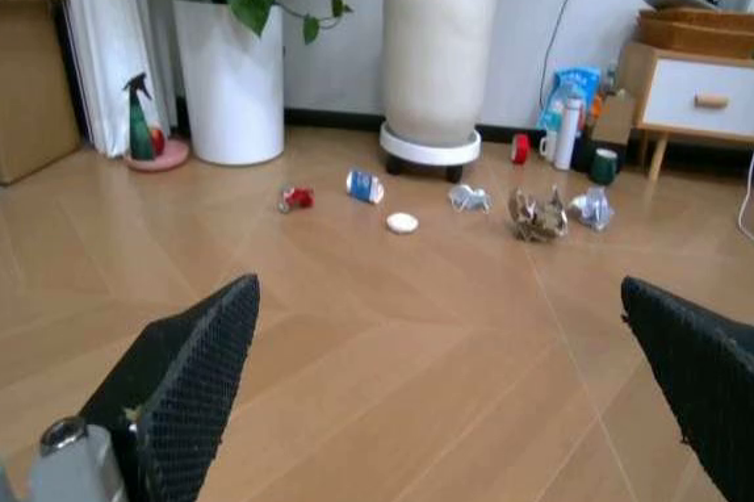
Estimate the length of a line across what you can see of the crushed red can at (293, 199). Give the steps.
Actual size: about 10.5 cm
Edge pixels: (280, 199), (313, 199)
Apparent size = 313 - 280 = 33 px
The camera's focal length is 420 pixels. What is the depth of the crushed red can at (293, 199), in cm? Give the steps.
Depth = focal length * actual size / apparent size = 420 * 10.5 / 33 = 133.6 cm
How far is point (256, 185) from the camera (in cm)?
147.2
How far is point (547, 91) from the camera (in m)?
1.987
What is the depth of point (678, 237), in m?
1.413
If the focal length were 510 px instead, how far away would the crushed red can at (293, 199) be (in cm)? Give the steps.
Depth = focal length * actual size / apparent size = 510 * 10.5 / 33 = 162.3 cm
